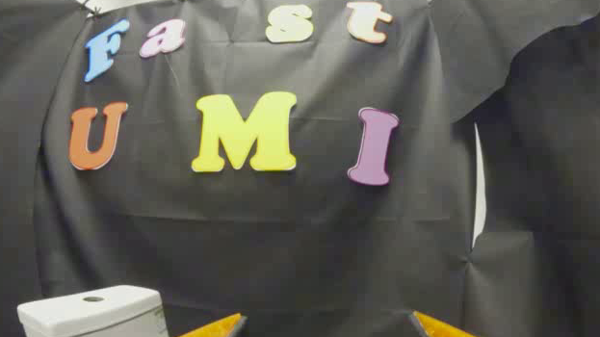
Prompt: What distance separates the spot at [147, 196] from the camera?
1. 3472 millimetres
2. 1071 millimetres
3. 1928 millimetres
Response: 2. 1071 millimetres

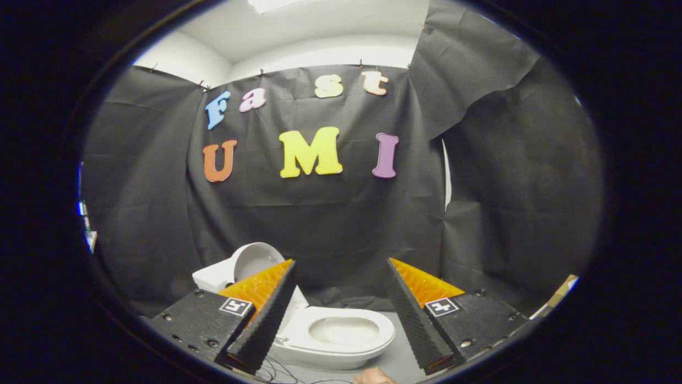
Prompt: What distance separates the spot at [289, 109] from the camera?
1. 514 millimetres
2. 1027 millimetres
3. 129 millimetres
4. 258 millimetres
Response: 2. 1027 millimetres

